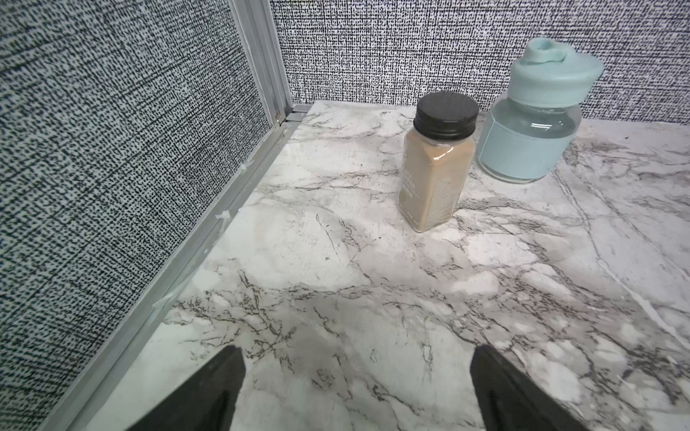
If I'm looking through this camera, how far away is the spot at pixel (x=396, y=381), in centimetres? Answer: I'd estimate 15.8 centimetres.
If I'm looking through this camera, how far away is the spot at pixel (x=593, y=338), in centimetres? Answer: I'd estimate 16.8 centimetres.
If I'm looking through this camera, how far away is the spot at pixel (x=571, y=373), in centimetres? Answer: I'd estimate 15.6 centimetres.
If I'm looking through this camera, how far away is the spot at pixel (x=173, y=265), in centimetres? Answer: I'd estimate 25.6 centimetres.
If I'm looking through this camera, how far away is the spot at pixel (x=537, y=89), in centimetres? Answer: I'd estimate 20.3 centimetres.
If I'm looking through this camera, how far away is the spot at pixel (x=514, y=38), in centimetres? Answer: I'd estimate 32.7 centimetres.
